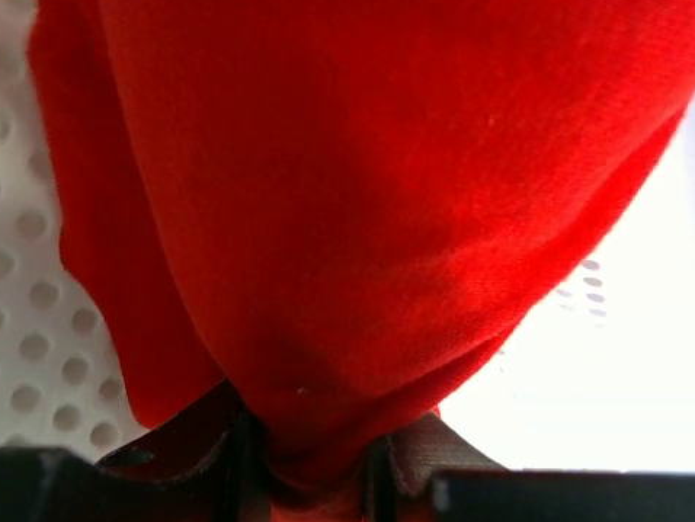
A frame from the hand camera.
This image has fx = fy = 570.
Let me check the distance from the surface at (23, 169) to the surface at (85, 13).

approx 3.3 centimeters

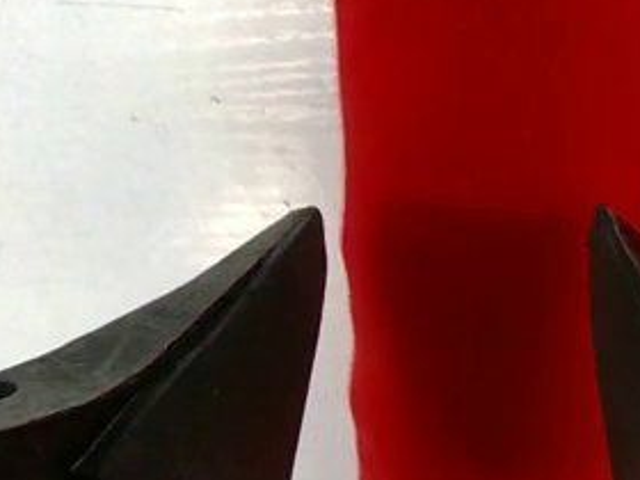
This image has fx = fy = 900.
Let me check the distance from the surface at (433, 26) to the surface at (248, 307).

approx 5.0 centimeters

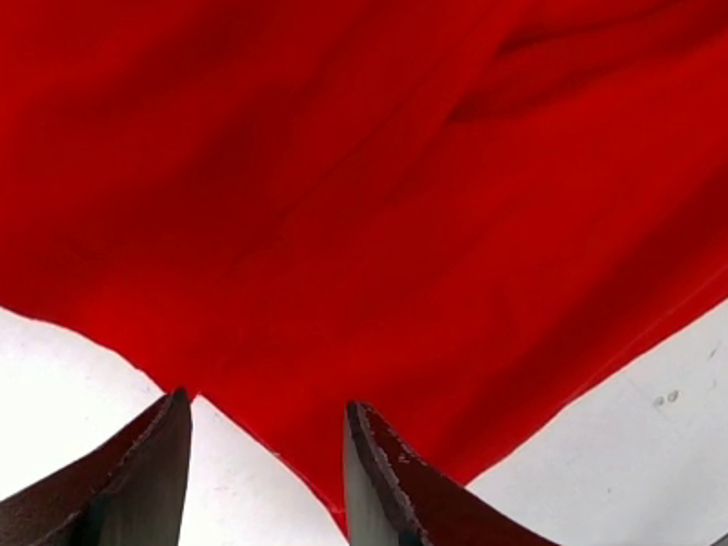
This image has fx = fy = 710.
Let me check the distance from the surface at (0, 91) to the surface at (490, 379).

approx 15.9 centimeters

